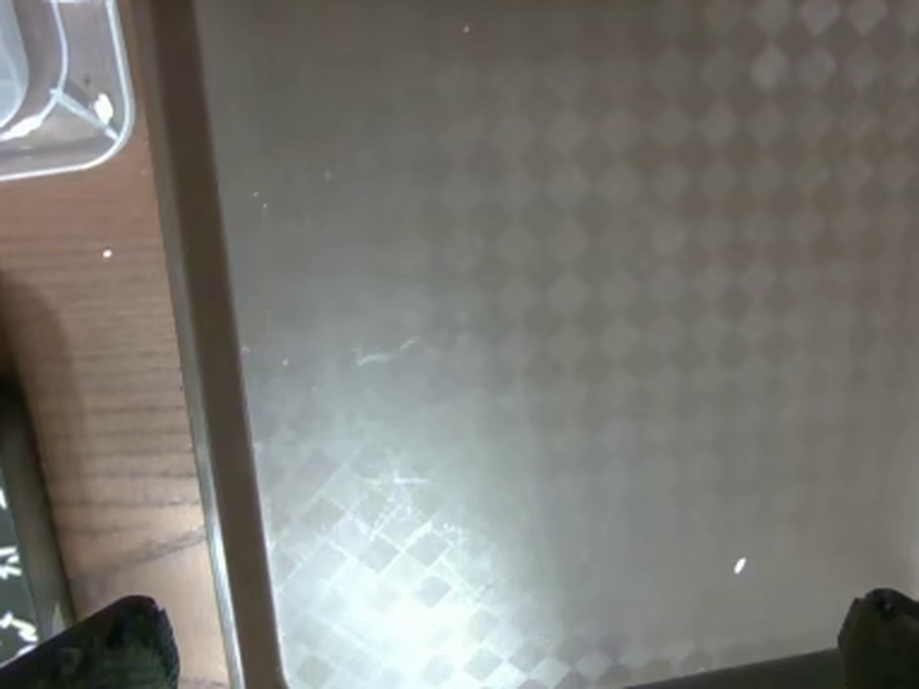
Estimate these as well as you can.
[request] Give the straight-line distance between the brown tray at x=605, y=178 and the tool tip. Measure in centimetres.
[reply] ~19.0 cm.
